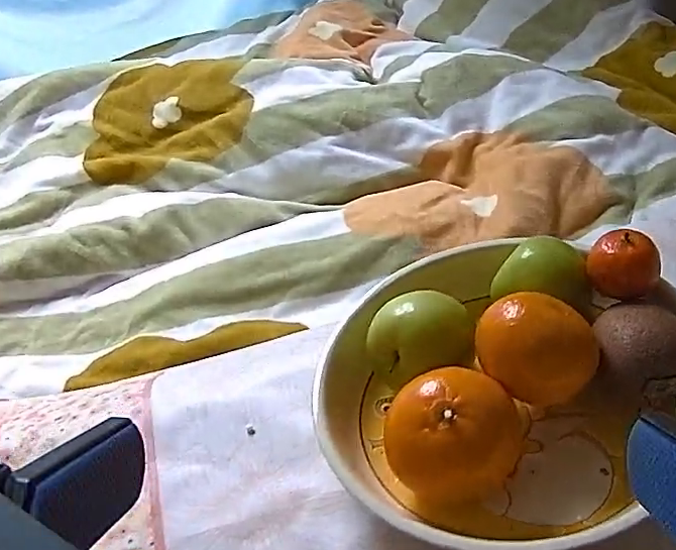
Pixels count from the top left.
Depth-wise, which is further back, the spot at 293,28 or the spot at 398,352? spot at 293,28
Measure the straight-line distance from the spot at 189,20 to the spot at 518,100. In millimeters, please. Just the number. 863
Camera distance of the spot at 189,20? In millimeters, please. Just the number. 1491
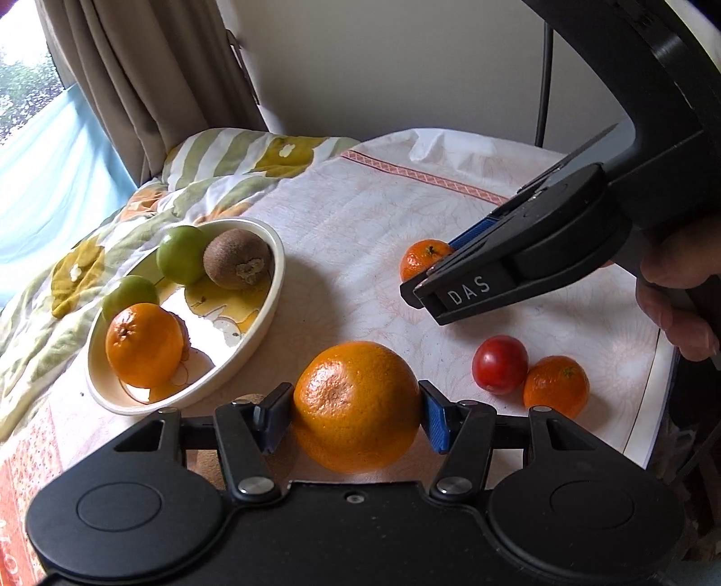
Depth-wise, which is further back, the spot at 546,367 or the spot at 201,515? spot at 546,367
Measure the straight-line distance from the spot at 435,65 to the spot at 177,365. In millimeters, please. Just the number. 852
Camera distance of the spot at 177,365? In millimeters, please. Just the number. 218
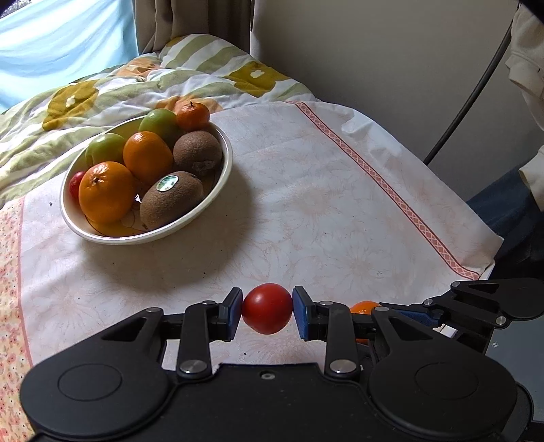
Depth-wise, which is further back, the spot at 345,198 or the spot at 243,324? spot at 345,198
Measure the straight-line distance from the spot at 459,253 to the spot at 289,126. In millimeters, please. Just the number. 294
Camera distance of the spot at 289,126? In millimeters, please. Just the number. 352
